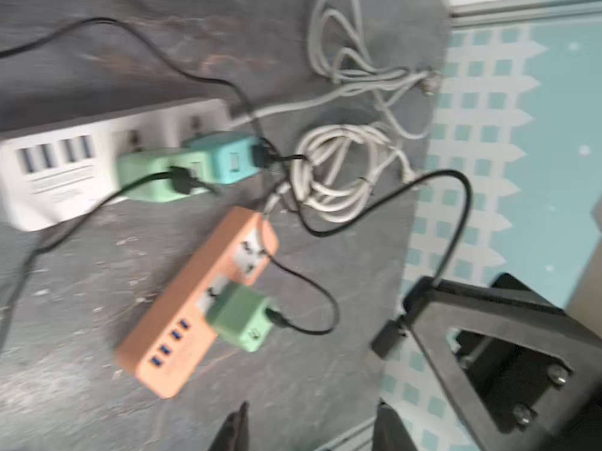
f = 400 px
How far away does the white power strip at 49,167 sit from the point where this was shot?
around 22.2 cm
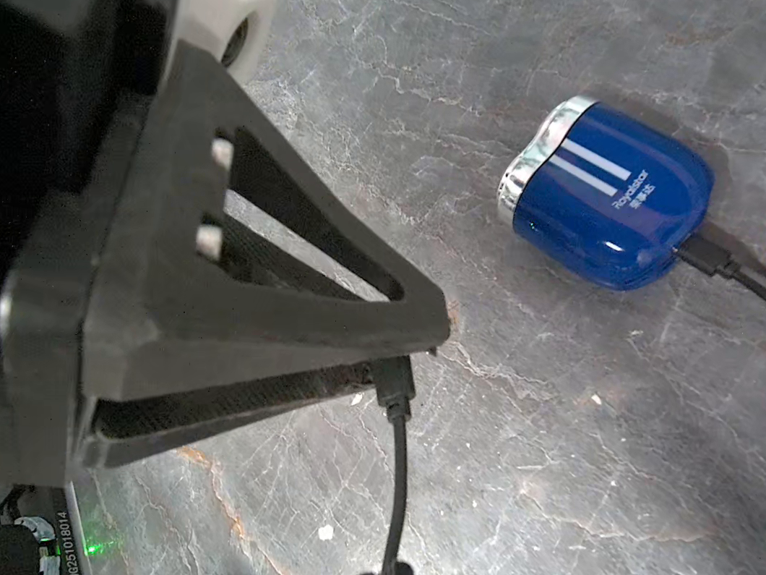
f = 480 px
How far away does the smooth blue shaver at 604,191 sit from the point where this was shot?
around 17.4 cm
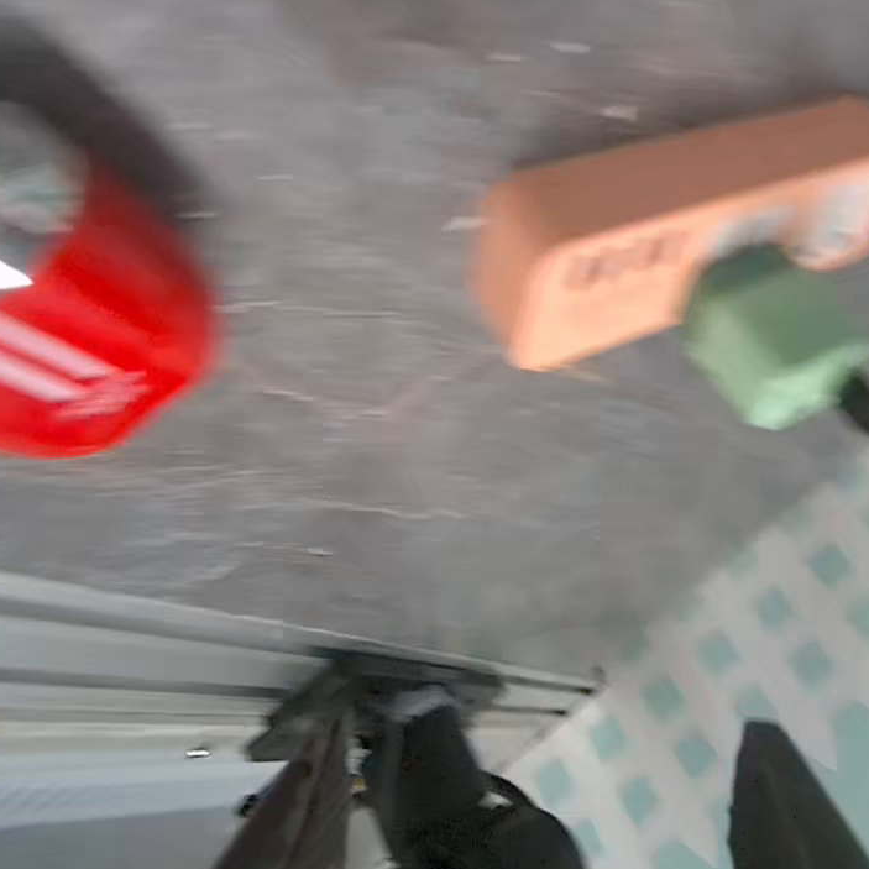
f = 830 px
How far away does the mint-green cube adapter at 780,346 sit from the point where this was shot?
around 24.1 cm
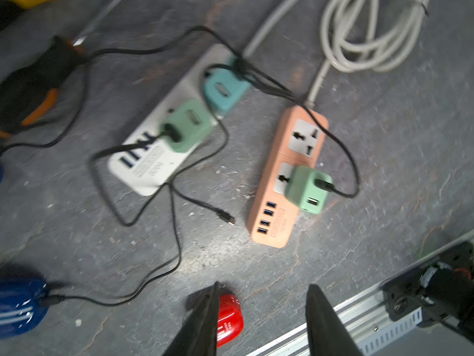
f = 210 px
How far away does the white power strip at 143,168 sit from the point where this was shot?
around 20.5 cm
